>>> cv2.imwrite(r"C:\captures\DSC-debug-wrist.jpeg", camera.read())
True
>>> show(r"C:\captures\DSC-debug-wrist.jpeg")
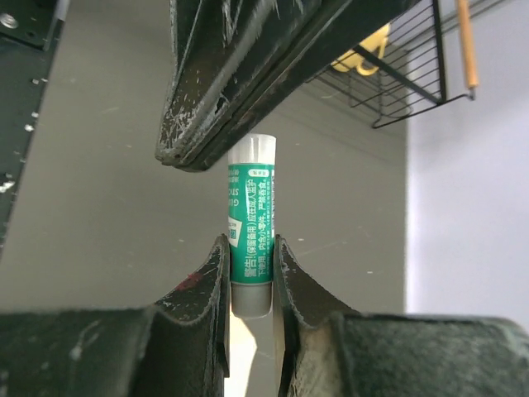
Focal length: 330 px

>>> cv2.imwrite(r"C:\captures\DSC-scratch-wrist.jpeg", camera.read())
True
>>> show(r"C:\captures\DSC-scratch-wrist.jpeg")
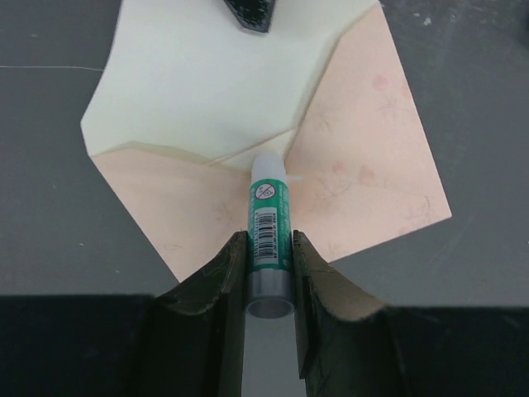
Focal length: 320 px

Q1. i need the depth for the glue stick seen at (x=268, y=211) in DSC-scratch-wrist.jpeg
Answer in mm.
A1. 133

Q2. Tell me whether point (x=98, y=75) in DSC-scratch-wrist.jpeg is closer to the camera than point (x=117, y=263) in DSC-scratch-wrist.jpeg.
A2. yes

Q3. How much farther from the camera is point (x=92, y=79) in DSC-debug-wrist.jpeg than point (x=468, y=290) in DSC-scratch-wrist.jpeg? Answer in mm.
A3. 219

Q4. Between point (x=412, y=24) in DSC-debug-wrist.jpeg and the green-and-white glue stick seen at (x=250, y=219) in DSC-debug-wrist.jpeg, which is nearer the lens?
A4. green-and-white glue stick seen at (x=250, y=219) in DSC-debug-wrist.jpeg

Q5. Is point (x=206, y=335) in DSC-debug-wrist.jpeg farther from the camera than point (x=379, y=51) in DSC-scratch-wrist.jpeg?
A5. no

